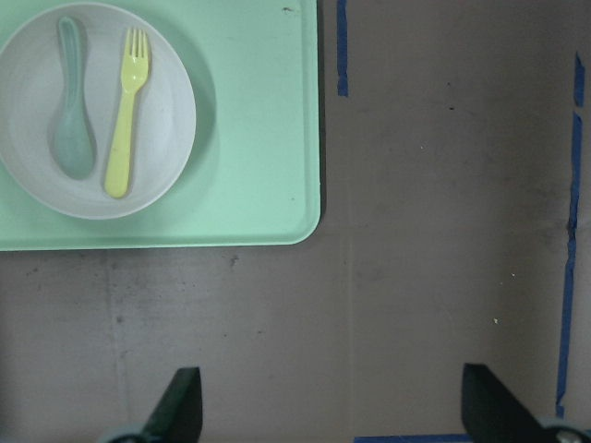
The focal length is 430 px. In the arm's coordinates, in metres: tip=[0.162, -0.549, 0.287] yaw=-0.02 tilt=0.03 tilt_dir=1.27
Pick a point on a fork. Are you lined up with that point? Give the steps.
Fork: at (136, 53)
Where the gripper would land: (308, 258)
Error right in the picture ≈ -0.163 m
Error up in the picture ≈ 0.207 m
Picture right, in the arm's axes = (cos(yaw), sin(yaw)) = (cos(-0.02), sin(-0.02)) = (1.000, -0.020)
Picture up, in the arm's axes = (-sin(yaw), cos(yaw)) = (0.020, 1.000)
Move = error right × picture right + error up × picture up = -0.163 × (1.000, -0.020) + 0.207 × (0.020, 1.000) = (-0.159, 0.210) m
Target = tip + move = (0.162, -0.549) + (-0.159, 0.210) = (0.003, -0.339) m
Length of the move = √((-0.159)² + 0.210²) = 0.263 m
Lined up (within 0.02 m)? 0.263 ≥ 0.02, so no
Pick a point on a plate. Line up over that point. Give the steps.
Plate: at (31, 69)
Where the gripper would land: (308, 258)
Error right in the picture ≈ -0.267 m
Error up in the picture ≈ 0.195 m
Picture right, in the arm's axes = (cos(yaw), sin(yaw)) = (cos(-0.02), sin(-0.02)) = (1.000, -0.020)
Picture up, in the arm's axes = (-sin(yaw), cos(yaw)) = (0.020, 1.000)
Move = error right × picture right + error up × picture up = -0.267 × (1.000, -0.020) + 0.195 × (0.020, 1.000) = (-0.263, 0.200) m
Target = tip + move = (0.162, -0.549) + (-0.263, 0.200) = (-0.101, -0.349) m
Length of the move = √((-0.263)² + 0.200²) = 0.330 m
Lined up already (within 0.02 m)? 0.330 ≥ 0.02, so no
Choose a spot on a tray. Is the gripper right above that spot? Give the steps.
Tray: at (247, 189)
Where the gripper would land: (308, 258)
Error right in the picture ≈ -0.062 m
Error up in the picture ≈ 0.074 m
Picture right, in the arm's axes = (cos(yaw), sin(yaw)) = (cos(-0.02), sin(-0.02)) = (1.000, -0.020)
Picture up, in the arm's axes = (-sin(yaw), cos(yaw)) = (0.020, 1.000)
Move = error right × picture right + error up × picture up = -0.062 × (1.000, -0.020) + 0.074 × (0.020, 1.000) = (-0.061, 0.075) m
Target = tip + move = (0.162, -0.549) + (-0.061, 0.075) = (0.101, -0.474) m
Length of the move = √((-0.061)² + 0.075²) = 0.097 m
Lined up (within 0.02 m)? 0.097 ≥ 0.02, so no
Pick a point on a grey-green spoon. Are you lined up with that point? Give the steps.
Grey-green spoon: at (72, 140)
Where the gripper would land: (308, 258)
Error right in the picture ≈ -0.233 m
Error up in the picture ≈ 0.125 m
Picture right, in the arm's axes = (cos(yaw), sin(yaw)) = (cos(-0.02), sin(-0.02)) = (1.000, -0.020)
Picture up, in the arm's axes = (-sin(yaw), cos(yaw)) = (0.020, 1.000)
Move = error right × picture right + error up × picture up = -0.233 × (1.000, -0.020) + 0.125 × (0.020, 1.000) = (-0.231, 0.130) m
Target = tip + move = (0.162, -0.549) + (-0.231, 0.130) = (-0.069, -0.419) m
Length of the move = √((-0.231)² + 0.130²) = 0.265 m
Lined up (within 0.02 m)? 0.265 ≥ 0.02, so no
